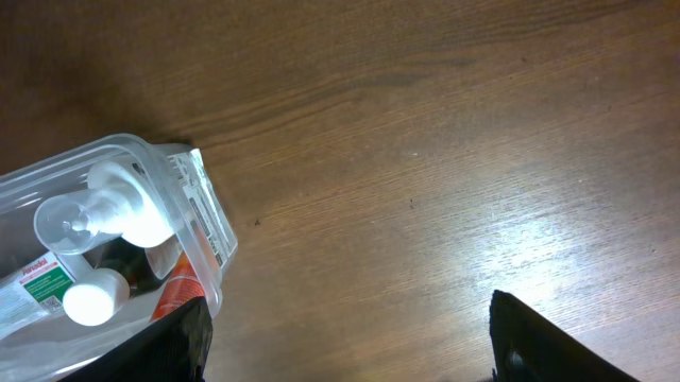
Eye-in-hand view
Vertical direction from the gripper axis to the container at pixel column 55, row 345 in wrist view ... down
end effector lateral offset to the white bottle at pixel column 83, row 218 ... left: 0.13 metres
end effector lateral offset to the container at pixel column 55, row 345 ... left: 0.28 metres
